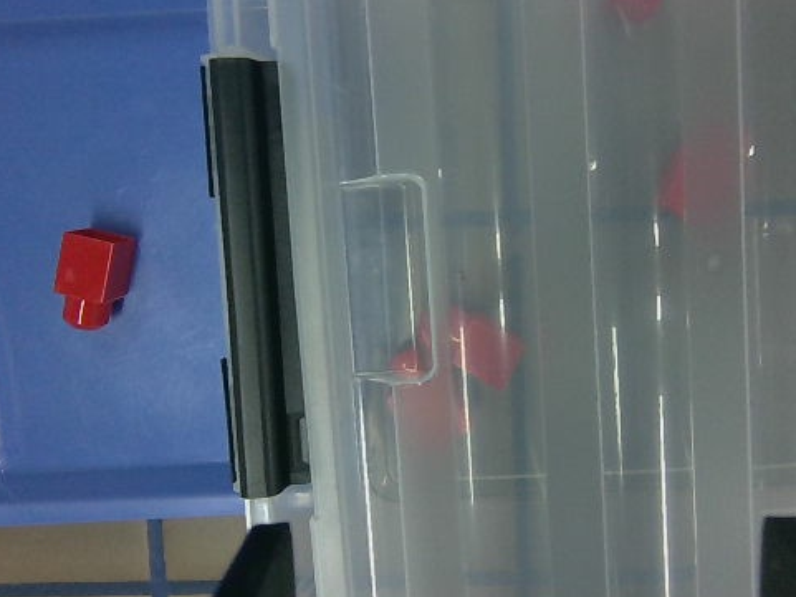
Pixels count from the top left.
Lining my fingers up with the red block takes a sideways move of 23 cm to the left.
